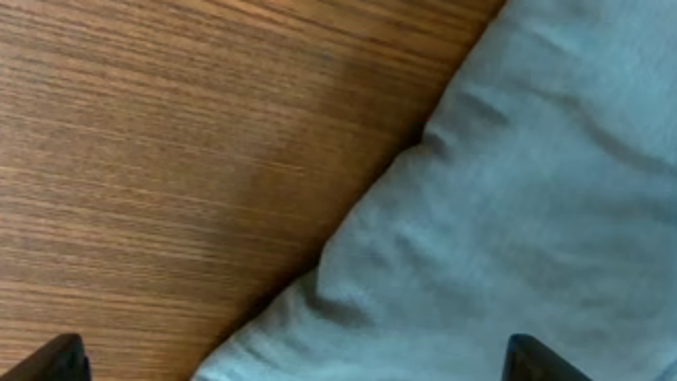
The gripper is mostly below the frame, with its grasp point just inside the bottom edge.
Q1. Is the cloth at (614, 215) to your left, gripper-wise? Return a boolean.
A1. False

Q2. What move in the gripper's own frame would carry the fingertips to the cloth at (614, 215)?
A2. 8.7 centimeters to the right; 3.0 centimeters down; 8.5 centimeters forward

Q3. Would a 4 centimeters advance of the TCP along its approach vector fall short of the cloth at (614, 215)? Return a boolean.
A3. True

